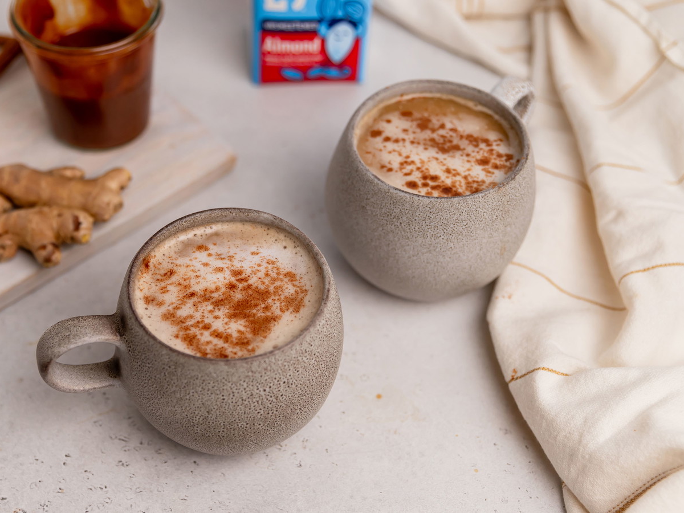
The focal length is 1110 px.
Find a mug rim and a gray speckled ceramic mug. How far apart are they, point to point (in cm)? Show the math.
Mug rim: at (211, 212), depth ≈ 47.6 cm
Gray speckled ceramic mug: at (199, 381), depth ≈ 42.9 cm
Offset across the image ≈ 6.7 cm
Depth offset = 47.6 - 42.9 = 4.7 cm
Distance = sqrt(offset across the image^2 + depth offset^2) = sqrt(6.7^2 + 4.7^2) = 8.2 cm
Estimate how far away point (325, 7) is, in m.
0.63
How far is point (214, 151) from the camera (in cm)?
61.1
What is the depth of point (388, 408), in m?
0.52
